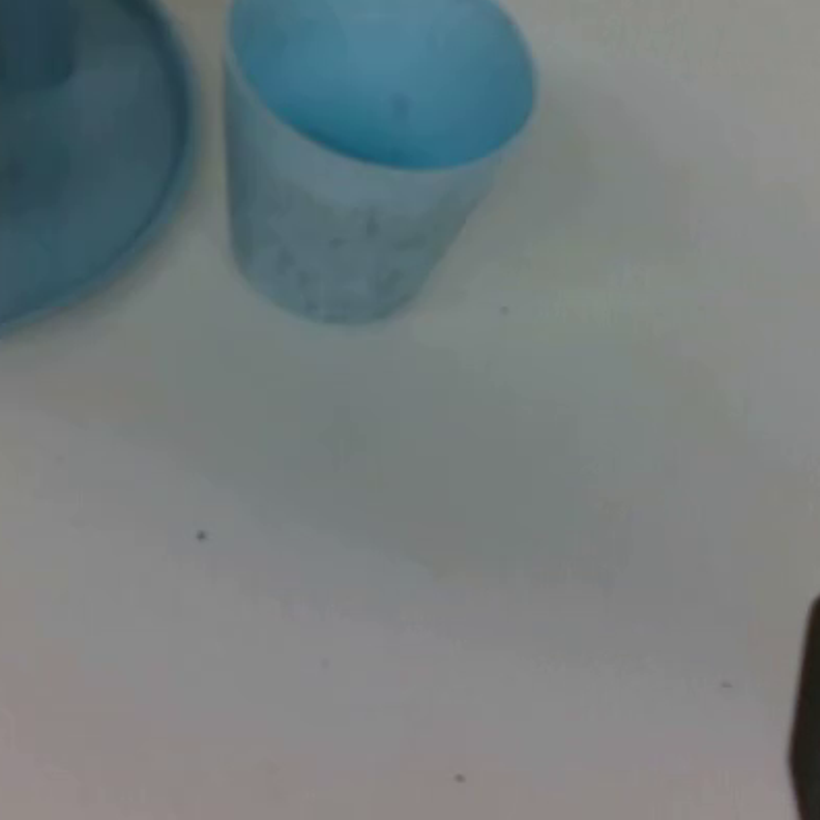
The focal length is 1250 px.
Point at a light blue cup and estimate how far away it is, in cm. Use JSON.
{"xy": [379, 75], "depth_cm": 34.7}
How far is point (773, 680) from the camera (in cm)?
33.7
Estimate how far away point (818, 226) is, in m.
0.434
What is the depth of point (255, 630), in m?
0.309
